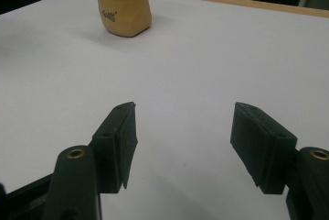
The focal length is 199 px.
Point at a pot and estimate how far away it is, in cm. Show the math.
Pixel: (124, 15)
Edge pixels: (101, 18), (151, 18)
Size in pixels = 151 - 101 = 50 px
True size: about 7.7 cm
Depth = focal length * true size / size in pixels = 199 * 7.7 / 50 = 30.6 cm
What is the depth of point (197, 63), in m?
0.248
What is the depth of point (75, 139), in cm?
18.2
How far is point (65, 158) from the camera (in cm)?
6.7
